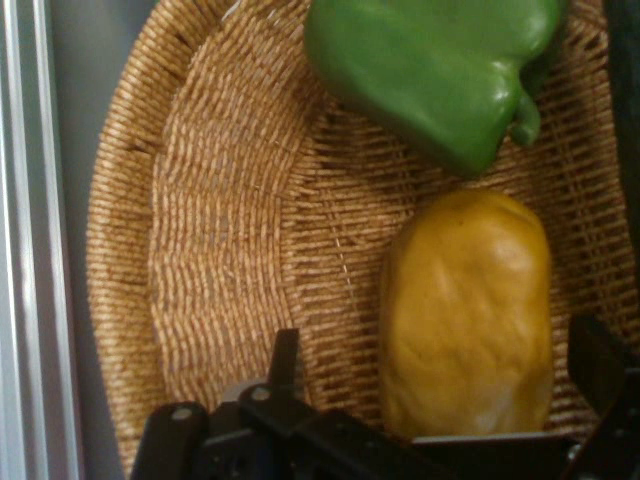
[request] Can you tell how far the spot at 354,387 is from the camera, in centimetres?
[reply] Somewhere near 24.1 centimetres.
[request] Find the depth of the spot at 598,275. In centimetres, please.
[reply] Roughly 21.9 centimetres.
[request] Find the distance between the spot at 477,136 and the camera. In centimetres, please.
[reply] About 18.0 centimetres from the camera.
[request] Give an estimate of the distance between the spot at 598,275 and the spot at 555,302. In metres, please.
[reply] roughly 0.018 metres
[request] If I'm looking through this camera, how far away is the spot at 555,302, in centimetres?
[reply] I'd estimate 22.5 centimetres.
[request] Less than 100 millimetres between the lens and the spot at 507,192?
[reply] no
